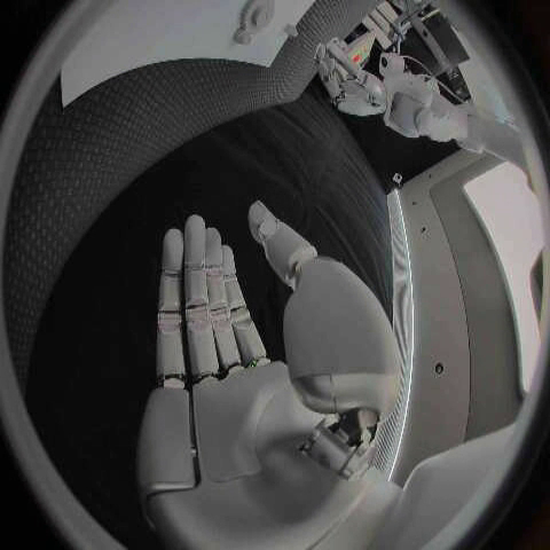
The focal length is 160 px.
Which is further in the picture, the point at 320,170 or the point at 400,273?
the point at 400,273

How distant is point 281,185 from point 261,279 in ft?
1.604

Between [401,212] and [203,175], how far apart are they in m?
2.853

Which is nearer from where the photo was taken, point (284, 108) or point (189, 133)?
point (189, 133)

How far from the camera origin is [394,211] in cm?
205.0

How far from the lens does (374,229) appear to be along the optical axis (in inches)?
61.05

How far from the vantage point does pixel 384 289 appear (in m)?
1.492

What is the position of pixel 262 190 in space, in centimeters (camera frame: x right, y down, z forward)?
(-4.0, -36.8, 79.7)

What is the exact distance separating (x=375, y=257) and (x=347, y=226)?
22.16 inches

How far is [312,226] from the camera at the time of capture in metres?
0.963

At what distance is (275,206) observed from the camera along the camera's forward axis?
2.710 feet

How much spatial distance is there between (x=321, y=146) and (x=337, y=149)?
34.1cm

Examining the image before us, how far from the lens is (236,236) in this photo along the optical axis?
2.231 ft

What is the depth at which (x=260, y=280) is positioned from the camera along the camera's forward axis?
2.332ft

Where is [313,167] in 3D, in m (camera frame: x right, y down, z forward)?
(0.340, -0.676, 1.082)

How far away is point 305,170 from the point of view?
1.024 m

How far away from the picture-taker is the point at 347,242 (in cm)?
117.1

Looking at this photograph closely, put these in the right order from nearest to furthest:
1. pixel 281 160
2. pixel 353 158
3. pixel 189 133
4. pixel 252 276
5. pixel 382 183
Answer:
pixel 189 133 → pixel 252 276 → pixel 281 160 → pixel 353 158 → pixel 382 183

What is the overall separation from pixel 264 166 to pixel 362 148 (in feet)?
7.478

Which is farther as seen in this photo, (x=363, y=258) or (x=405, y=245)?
(x=405, y=245)

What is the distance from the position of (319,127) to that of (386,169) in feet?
5.835

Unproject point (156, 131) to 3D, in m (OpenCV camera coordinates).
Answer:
(-0.169, -0.170, 0.152)

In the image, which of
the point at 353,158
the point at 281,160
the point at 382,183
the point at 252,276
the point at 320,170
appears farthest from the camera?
the point at 382,183
